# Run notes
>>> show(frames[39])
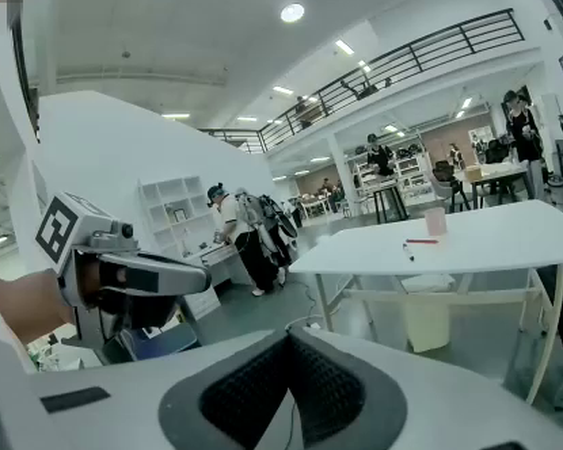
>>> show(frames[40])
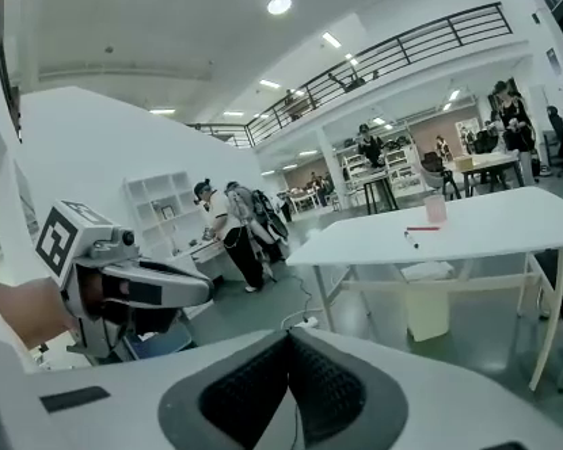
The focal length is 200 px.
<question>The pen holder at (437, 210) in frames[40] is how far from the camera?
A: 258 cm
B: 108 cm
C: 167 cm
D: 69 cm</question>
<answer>D</answer>
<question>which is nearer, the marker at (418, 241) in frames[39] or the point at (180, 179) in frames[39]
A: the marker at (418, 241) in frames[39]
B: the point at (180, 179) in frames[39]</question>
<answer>A</answer>
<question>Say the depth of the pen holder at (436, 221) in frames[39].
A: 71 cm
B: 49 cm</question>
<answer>A</answer>
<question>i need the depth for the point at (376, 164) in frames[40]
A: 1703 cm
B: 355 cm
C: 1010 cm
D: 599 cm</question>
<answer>B</answer>
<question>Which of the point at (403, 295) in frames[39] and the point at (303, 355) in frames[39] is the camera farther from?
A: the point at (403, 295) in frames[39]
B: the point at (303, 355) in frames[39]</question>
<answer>A</answer>
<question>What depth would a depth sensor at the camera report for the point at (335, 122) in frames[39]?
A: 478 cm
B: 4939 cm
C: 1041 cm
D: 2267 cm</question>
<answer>A</answer>
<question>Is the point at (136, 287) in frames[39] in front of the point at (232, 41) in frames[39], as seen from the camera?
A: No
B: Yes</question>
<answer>B</answer>
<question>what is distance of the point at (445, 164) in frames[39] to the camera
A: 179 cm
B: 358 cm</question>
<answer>B</answer>
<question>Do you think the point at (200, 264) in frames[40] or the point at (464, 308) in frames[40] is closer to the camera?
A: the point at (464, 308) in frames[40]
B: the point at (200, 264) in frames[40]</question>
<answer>A</answer>
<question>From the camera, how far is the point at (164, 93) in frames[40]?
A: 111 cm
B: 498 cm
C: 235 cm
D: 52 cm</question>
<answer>B</answer>
